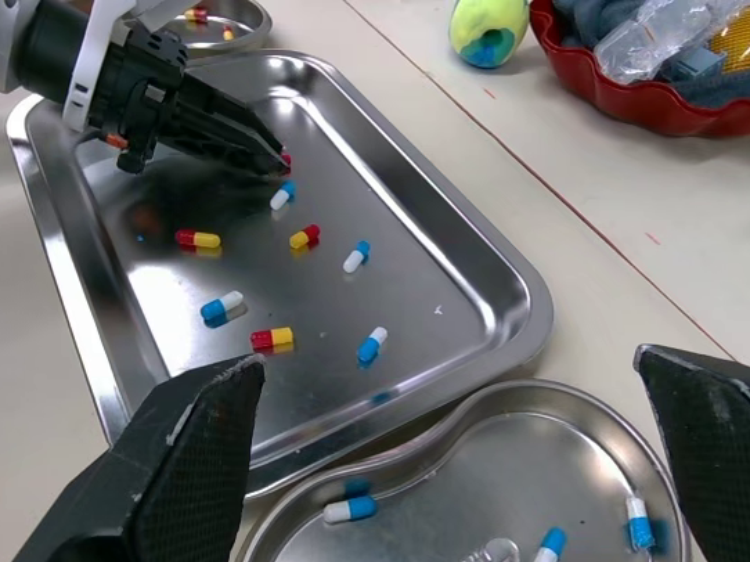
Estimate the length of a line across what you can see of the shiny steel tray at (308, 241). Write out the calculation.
Actual size: about 20.7 cm
Endpoints: (70, 321), (459, 192)
Size in the image = sqrt((459 - 70)^2 + (321 - 192)^2) = 410 px
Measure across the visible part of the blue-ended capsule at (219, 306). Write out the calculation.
Actual size: about 2.1 cm
Endpoints: (203, 315), (241, 296)
Size in the image = sqrt((241 - 203)^2 + (315 - 296)^2) = 42 px
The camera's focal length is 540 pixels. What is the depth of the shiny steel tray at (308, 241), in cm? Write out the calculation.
Distance = focal length * actual size / size in the image = 540 * 20.7 / 410 = 27.3 cm
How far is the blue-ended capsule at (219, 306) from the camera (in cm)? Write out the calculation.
Distance = focal length * actual size / size in the image = 540 * 2.1 / 42 = 27.0 cm
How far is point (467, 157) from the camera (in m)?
0.37
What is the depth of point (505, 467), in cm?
22.9
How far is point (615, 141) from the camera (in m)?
0.40
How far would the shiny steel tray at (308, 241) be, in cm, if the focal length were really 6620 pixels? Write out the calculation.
Distance = focal length * actual size / size in the image = 6620 * 20.7 / 410 = 334.2 cm
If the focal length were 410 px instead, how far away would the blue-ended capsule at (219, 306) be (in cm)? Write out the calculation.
Distance = focal length * actual size / size in the image = 410 * 2.1 / 42 = 20.5 cm
